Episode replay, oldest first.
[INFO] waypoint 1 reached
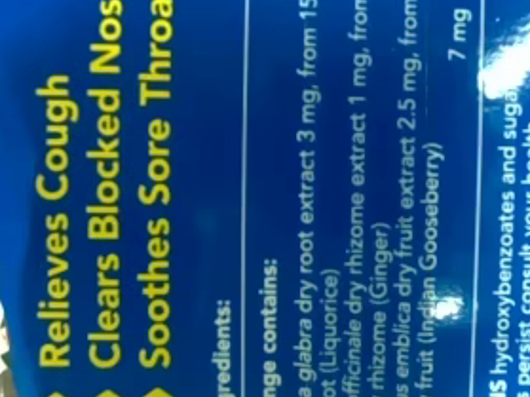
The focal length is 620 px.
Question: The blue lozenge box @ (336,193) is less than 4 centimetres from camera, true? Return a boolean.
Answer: False

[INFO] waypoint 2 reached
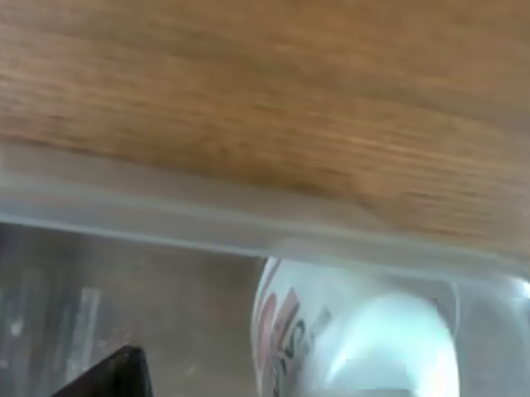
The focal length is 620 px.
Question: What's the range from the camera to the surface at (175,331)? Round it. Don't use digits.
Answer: Twenty-one centimetres

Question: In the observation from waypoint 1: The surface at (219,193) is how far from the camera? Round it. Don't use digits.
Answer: Six centimetres

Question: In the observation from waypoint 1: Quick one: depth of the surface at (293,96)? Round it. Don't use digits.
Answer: Six centimetres

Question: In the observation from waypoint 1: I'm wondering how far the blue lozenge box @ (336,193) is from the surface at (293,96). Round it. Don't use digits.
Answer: One centimetre

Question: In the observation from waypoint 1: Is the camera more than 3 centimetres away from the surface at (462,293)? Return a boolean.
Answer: True

